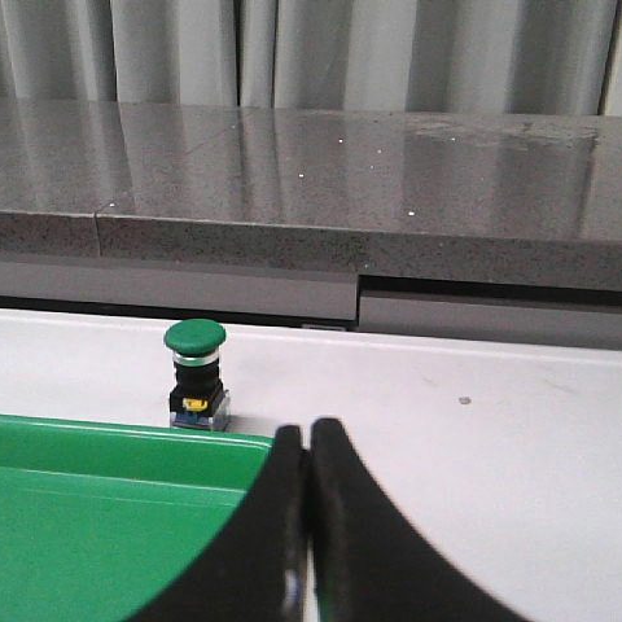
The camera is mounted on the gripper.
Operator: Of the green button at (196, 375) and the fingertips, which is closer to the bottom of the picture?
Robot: The fingertips.
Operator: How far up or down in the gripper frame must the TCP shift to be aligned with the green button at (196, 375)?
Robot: 11.3 cm down.
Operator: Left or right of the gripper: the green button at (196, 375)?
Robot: Left.
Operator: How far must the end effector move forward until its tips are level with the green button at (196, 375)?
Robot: About 25.4 cm.
